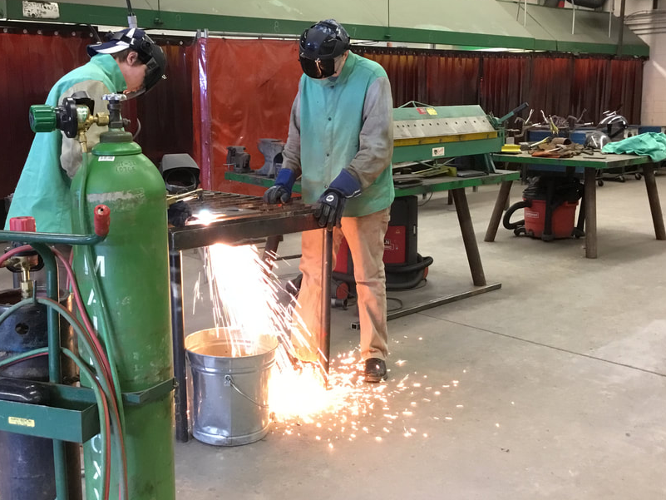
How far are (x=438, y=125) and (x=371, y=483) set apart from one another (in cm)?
282

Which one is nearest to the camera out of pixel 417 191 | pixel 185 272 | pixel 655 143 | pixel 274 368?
pixel 274 368

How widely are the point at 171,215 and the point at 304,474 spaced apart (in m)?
1.03

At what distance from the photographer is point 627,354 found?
391 centimetres

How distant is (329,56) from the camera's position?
3179mm

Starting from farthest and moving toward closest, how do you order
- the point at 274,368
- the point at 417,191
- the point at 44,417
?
the point at 417,191 → the point at 274,368 → the point at 44,417

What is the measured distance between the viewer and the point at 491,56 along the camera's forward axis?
1085 centimetres

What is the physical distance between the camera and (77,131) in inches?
63.8

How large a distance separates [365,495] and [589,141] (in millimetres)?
5529

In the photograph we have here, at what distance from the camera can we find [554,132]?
8034 millimetres

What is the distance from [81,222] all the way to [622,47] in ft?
42.2

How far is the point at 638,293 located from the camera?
5087mm

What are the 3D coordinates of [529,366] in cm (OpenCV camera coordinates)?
(97, 57, 373)

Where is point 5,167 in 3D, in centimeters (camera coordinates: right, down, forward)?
(-279, -70, 619)

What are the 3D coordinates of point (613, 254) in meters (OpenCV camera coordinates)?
(2.33, 0.03, 6.28)

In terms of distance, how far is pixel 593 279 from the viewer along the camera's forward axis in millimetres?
5468

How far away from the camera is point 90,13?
6004mm

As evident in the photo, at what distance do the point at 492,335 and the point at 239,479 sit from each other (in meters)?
2.03

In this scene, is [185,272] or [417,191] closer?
[417,191]

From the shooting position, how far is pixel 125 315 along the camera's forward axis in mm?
1569

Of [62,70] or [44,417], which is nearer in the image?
[44,417]

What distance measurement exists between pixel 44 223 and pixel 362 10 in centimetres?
637

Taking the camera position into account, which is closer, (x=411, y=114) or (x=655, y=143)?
(x=411, y=114)
